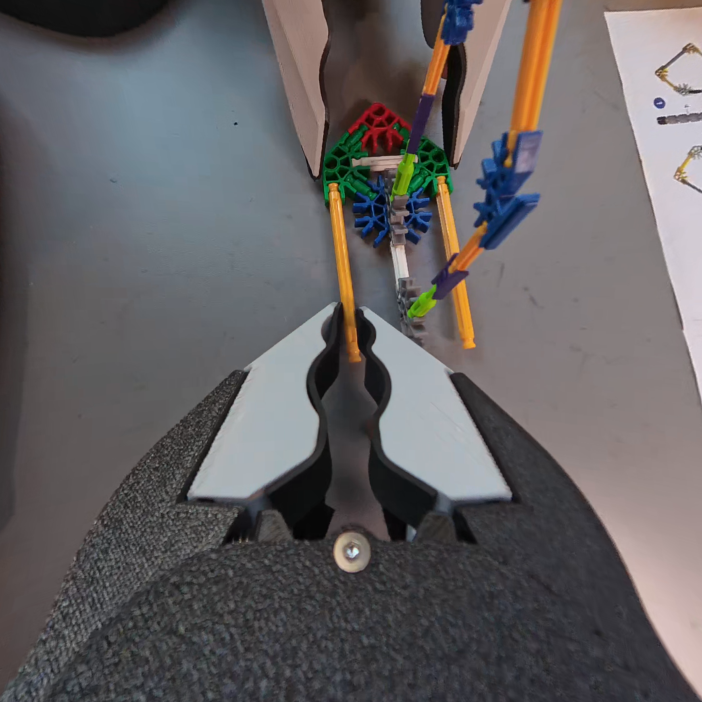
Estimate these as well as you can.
the point at (301,90) camera distance (centimeters): 12.7
the point at (684,289) camera distance (centimeters): 17.1
the point at (446,191) camera distance (centimeters): 15.7
the point at (486,155) camera distance (centimeters): 16.9
